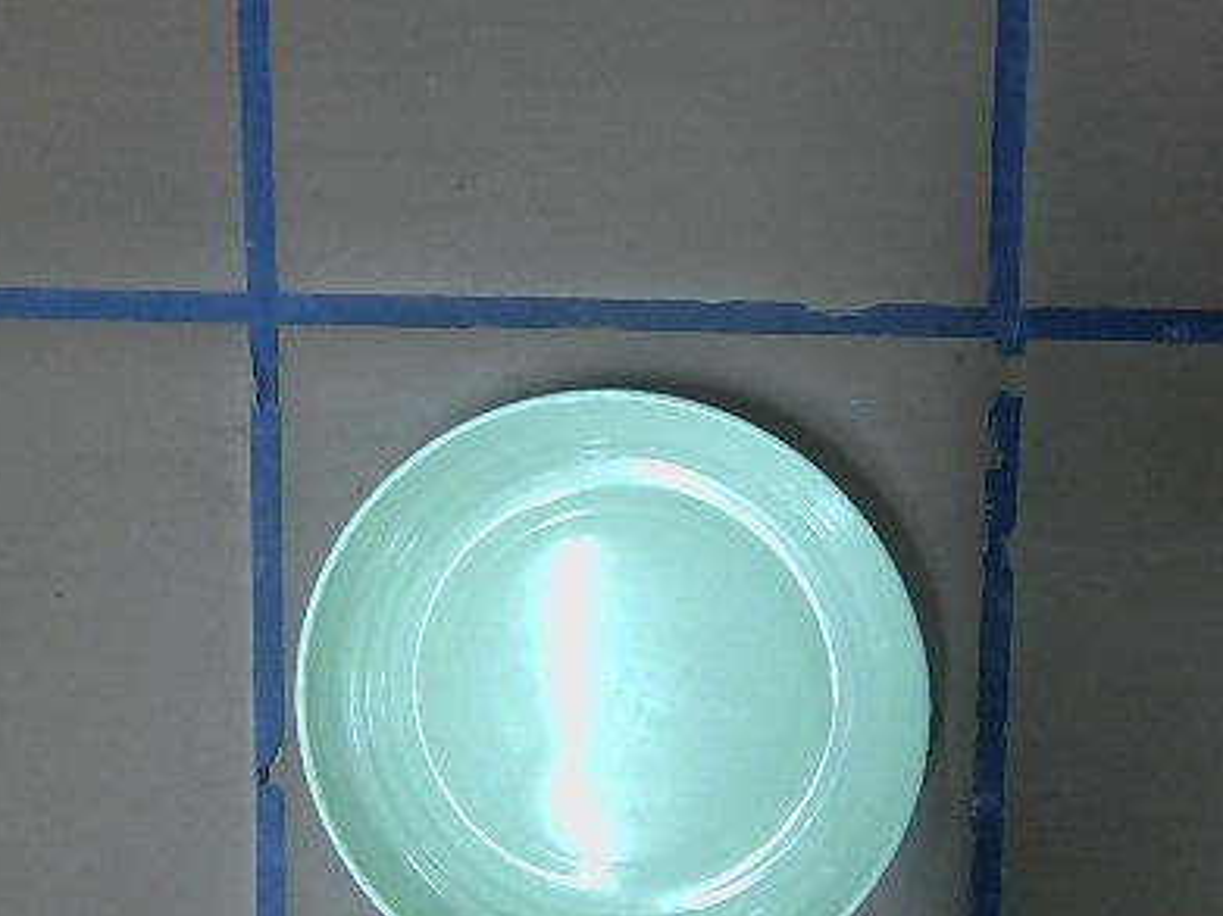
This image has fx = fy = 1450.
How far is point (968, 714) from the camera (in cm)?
47.7
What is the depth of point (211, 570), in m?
0.485
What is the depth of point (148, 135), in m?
0.468
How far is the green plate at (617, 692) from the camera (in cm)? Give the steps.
True size ≈ 20.6 cm
Edges: (295, 701), (930, 701)
Apparent size = 930 - 295 = 635 px
Depth = focal length · true size / apparent size = 1450 · 20.6 / 635 = 47.0 cm
